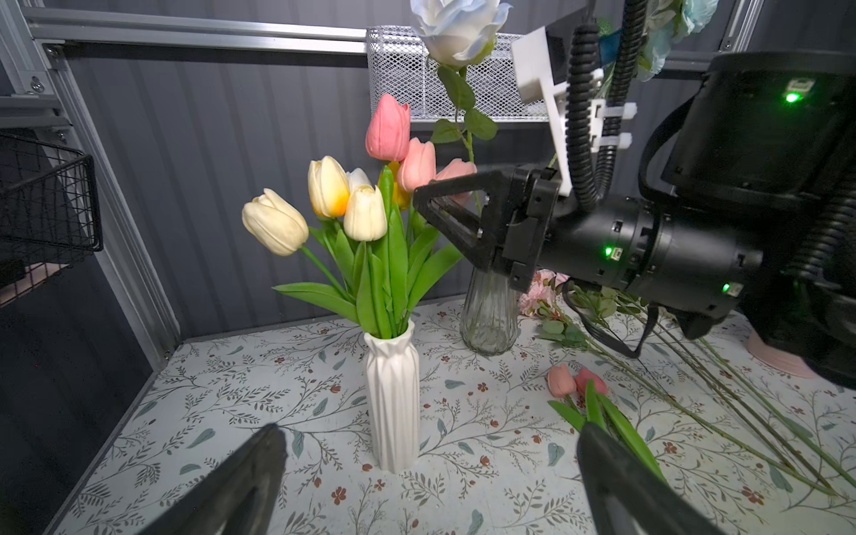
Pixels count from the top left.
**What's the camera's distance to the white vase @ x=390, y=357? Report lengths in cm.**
Around 29.2 centimetres.

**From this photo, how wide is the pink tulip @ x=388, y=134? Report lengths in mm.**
I'd put it at 33 millimetres.

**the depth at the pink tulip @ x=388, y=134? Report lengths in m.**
Estimated at 0.231 metres.

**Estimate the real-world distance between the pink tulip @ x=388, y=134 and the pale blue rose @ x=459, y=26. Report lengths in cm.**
They're about 8.7 centimetres apart.

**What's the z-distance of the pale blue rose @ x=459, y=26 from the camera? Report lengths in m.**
Roughly 0.216 metres from the viewpoint.

